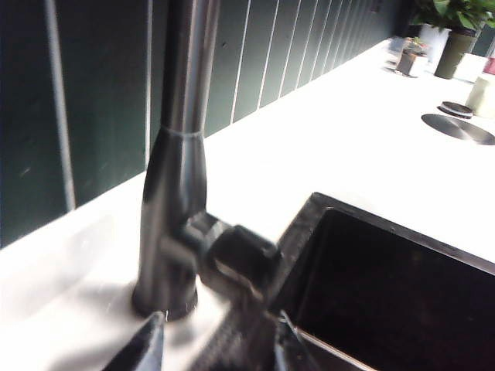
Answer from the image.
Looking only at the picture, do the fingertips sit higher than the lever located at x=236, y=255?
No.
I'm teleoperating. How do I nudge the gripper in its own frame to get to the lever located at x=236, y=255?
Left: 0.2cm / down: 5.2cm / forward: 9.1cm.
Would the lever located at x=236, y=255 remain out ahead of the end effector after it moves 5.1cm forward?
Yes.
